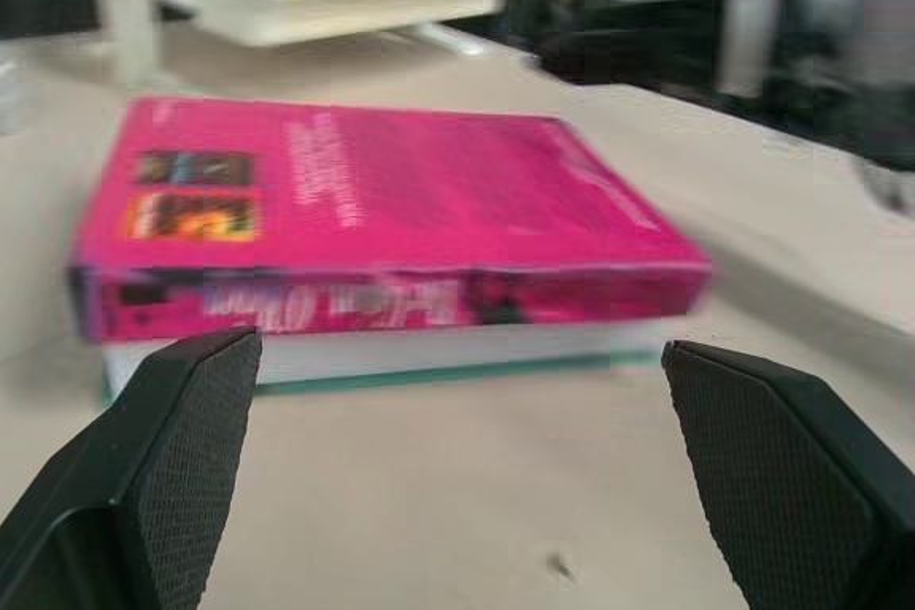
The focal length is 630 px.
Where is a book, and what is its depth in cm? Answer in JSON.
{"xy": [391, 240], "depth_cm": 22.1}
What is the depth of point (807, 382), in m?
0.08
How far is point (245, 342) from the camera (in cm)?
9.9
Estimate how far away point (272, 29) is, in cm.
43.5
